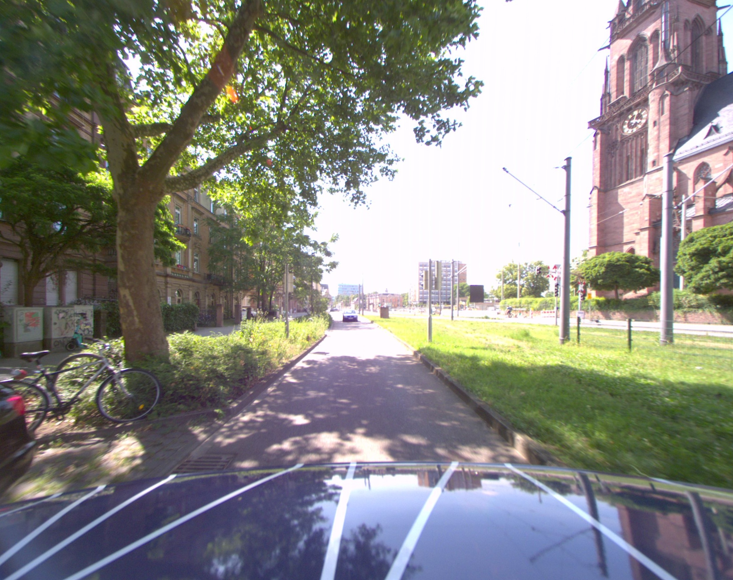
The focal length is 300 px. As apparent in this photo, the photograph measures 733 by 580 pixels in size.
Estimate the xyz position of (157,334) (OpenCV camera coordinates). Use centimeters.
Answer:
(-381, 80, 523)

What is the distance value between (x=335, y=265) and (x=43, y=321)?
87.3 feet

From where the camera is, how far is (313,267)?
30.2 m

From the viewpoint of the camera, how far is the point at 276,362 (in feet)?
24.5

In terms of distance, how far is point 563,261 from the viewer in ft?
40.2

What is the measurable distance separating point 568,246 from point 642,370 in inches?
237

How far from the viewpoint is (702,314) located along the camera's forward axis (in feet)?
87.6

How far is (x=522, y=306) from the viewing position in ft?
172

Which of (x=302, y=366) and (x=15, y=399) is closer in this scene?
(x=15, y=399)

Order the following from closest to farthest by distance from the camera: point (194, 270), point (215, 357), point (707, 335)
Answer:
point (215, 357) < point (707, 335) < point (194, 270)

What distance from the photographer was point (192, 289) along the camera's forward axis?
2921cm

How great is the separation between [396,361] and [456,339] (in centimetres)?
686

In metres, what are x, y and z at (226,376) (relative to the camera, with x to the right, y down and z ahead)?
(-2.39, 1.47, 4.91)

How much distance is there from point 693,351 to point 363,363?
1227cm

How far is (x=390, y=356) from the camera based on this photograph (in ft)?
32.2

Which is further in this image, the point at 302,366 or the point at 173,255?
the point at 173,255

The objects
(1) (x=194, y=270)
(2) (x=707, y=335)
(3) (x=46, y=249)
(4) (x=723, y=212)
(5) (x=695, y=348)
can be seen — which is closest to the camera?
(3) (x=46, y=249)

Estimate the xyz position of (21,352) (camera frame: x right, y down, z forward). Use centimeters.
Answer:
(-980, 176, 798)

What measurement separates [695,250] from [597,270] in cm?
914

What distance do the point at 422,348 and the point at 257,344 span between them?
542 centimetres

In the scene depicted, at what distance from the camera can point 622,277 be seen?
33101 mm

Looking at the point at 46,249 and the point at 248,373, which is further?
the point at 46,249

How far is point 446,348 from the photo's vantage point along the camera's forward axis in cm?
1101
